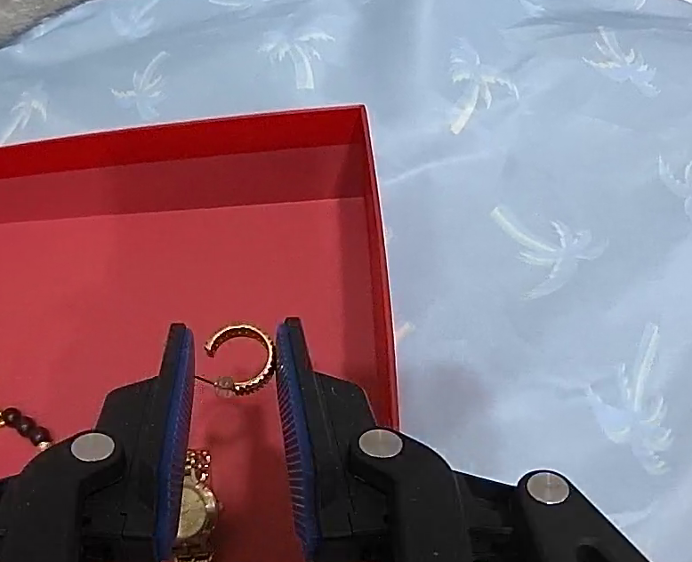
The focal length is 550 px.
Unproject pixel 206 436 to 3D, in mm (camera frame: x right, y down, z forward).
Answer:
(-46, 54, 180)

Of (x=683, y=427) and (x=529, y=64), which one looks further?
(x=529, y=64)

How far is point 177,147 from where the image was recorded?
216 mm

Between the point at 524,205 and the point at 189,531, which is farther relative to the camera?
the point at 524,205

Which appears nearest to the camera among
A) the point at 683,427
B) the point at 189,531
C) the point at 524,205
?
the point at 189,531

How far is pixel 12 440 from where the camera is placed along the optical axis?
176mm

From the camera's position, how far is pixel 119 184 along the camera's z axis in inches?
9.03

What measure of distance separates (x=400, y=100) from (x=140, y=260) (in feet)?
0.468

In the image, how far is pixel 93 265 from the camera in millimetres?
227

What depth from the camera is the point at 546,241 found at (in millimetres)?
218

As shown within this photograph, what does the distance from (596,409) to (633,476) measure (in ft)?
0.094

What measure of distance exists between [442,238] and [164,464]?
0.550 ft

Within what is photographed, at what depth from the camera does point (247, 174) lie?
22.9 centimetres

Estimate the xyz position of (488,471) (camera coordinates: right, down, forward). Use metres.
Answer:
(0.048, 0.062, 0.169)

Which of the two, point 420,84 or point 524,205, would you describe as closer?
point 524,205

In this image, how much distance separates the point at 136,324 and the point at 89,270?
0.040 metres

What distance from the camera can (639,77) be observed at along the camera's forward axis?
24.3 cm

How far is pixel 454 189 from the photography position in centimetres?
23.6

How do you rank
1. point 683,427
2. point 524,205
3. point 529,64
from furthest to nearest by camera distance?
point 529,64 → point 524,205 → point 683,427

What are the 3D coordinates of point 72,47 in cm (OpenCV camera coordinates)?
(-18.6, -16.1, 32.3)

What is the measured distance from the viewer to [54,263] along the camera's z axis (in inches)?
8.96

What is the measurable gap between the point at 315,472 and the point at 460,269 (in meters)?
0.149

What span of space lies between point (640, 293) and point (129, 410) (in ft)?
0.624
